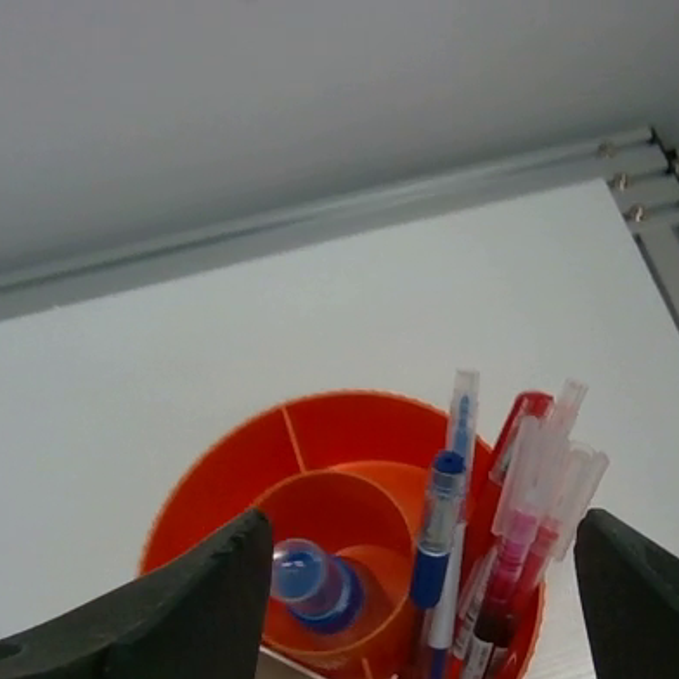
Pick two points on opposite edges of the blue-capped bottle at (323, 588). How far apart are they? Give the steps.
True span ≈ 2.2 cm
Edge pixels: (295, 619), (350, 561)
Apparent span = √((350 - 295)² + (619 - 561)²) = 80 px
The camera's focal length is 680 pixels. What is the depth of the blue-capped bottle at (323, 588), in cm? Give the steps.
Distance = focal length · true span / apparent span = 680 · 2.2 / 80 = 18.7 cm
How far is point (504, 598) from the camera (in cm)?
22.9
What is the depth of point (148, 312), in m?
0.417
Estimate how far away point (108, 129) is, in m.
0.399
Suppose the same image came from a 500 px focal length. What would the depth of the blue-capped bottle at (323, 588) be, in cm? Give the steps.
Distance = focal length · true span / apparent span = 500 · 2.2 / 80 = 13.8 cm
